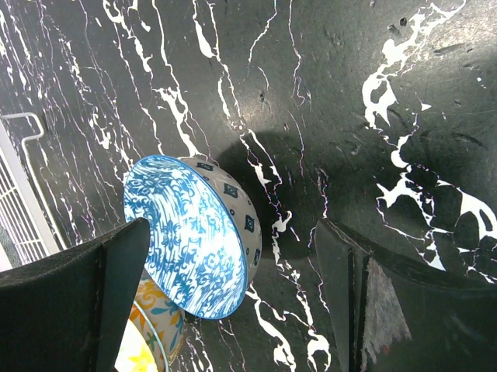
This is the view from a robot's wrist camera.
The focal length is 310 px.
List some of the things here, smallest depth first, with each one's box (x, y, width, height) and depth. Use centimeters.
- blue patterned bowl: [123, 155, 125, 164]; 25.3 cm
- yellow floral bowl: [130, 270, 54, 102]; 28.7 cm

